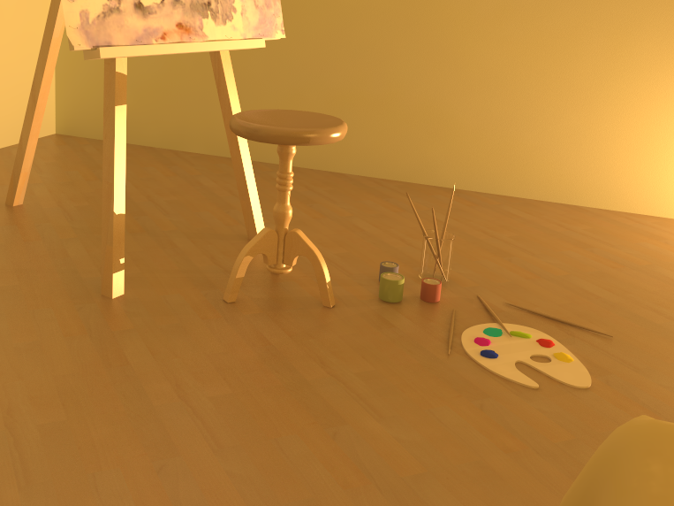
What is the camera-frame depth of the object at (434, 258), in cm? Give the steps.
Edge pixels: (449, 233), (443, 281)
Physical size across the line of sight ≈ 16.1 cm
Apparent size = √((449 − 443)² + (281 − 233)²) = 48 px
Focal length ≈ 780 px
Depth = focal length × physical size / apparent size = 780 × 16.1 / 48 = 261.6 cm
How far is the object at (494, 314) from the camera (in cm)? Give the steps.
Edge pixels: (477, 294), (510, 335)
Physical size across the line of sight ≈ 15.6 cm
Apparent size = √((510 − 477)² + (335 − 294)²) = 53 px
Depth = focal length × physical size / apparent size = 780 × 15.6 / 53 = 229.6 cm
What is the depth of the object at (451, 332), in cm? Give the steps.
Edge pixels: (454, 309), (448, 354)
Physical size across the line of sight ≈ 12.6 cm
Apparent size = √((454 − 448)² + (354 − 309)²) = 45 px
Depth = focal length × physical size / apparent size = 780 × 12.6 / 45 = 218.4 cm
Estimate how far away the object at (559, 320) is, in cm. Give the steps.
Edge pixels: (505, 303), (613, 337)
Physical size across the line of sight ≈ 33.4 cm
Apparent size = √((613 − 505)² + (337 − 303)²) = 113 px
Depth = focal length × physical size / apparent size = 780 × 33.4 / 113 = 230.5 cm
